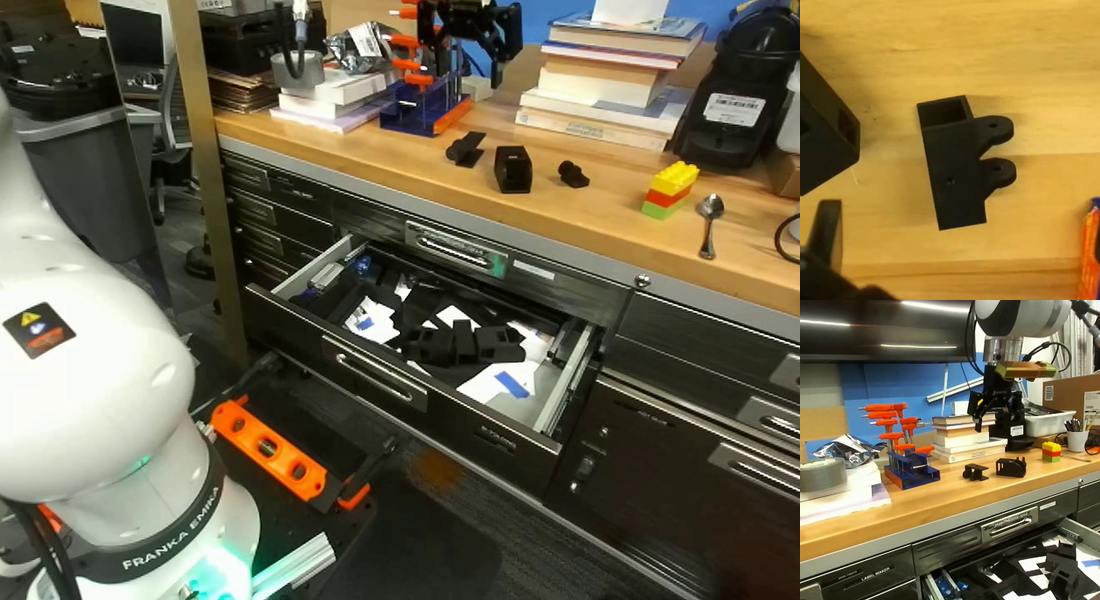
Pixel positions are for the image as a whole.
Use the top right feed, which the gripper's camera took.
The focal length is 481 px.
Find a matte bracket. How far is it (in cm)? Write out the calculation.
Position in the image: (953, 165)
Opposite edges: (961, 96), (984, 222)
Size in the image = √((984 - 961)² + (222 - 96)²) = 128 px
True size ≈ 8.3 cm
Distance = focal length · true size / size in the image = 481 · 8.3 / 128 = 31.2 cm
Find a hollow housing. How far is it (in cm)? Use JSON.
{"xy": [817, 138], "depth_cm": 26.2}
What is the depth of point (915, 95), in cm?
30.0
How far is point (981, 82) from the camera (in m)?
0.297
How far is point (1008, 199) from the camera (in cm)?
34.6
